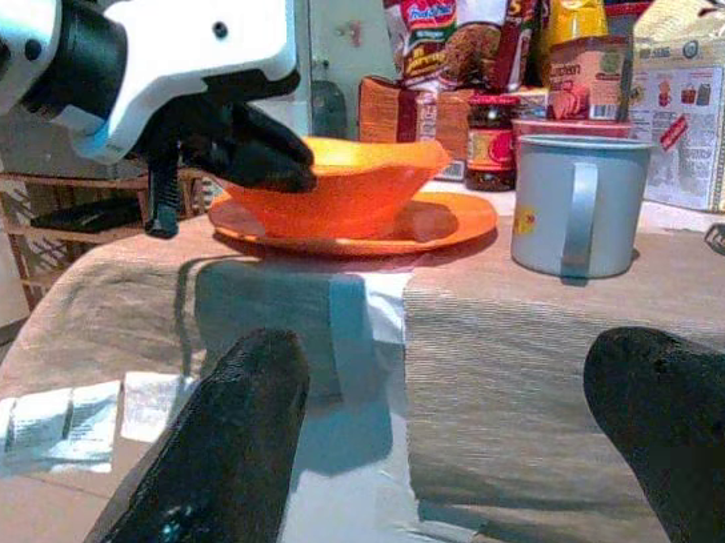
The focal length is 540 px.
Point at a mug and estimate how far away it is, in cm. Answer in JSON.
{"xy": [581, 185], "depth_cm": 29.5}
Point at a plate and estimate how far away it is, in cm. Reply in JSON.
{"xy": [439, 220], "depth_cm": 40.0}
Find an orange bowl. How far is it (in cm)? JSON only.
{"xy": [356, 198], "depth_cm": 31.7}
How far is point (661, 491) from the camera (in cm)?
8.5
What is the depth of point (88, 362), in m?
0.365
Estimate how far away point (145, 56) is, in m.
0.200
